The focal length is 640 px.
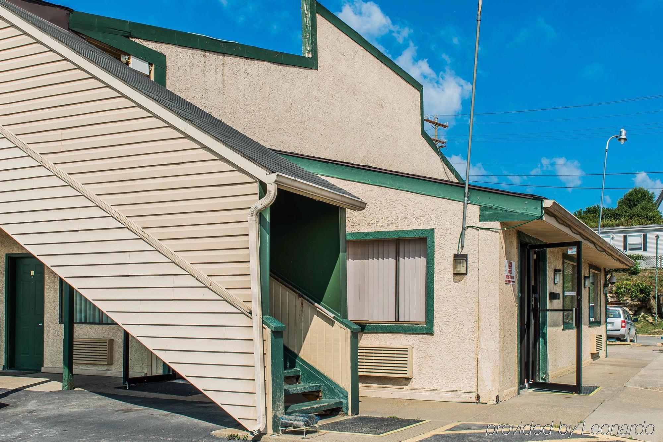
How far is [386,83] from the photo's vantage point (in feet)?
50.2

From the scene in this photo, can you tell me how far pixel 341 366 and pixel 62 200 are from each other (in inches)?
160

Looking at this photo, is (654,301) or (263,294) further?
(654,301)

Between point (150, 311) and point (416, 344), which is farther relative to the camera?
point (416, 344)

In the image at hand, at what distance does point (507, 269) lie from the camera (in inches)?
371

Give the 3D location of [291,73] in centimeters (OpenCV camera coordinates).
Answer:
(-80, -293, 1259)

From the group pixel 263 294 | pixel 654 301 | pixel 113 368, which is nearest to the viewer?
pixel 263 294

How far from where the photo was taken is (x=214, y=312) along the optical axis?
7078mm

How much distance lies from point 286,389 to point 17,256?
7.44 m

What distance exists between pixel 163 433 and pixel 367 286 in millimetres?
4337

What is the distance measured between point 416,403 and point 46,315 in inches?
284

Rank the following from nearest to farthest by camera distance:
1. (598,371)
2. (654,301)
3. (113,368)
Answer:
1. (113,368)
2. (598,371)
3. (654,301)

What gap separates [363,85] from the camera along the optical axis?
1442 centimetres

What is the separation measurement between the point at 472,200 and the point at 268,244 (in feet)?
11.9

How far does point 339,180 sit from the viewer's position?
10.4m

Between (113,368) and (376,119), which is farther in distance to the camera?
(376,119)

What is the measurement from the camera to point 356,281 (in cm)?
1035

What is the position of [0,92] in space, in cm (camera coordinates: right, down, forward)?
(-441, -171, 847)

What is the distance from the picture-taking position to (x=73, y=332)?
10664mm

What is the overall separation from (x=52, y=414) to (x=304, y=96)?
752 centimetres

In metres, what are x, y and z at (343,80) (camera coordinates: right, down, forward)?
(0.27, -3.06, 13.85)

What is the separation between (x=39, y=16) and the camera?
32.2 feet

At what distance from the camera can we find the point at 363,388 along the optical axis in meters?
9.84
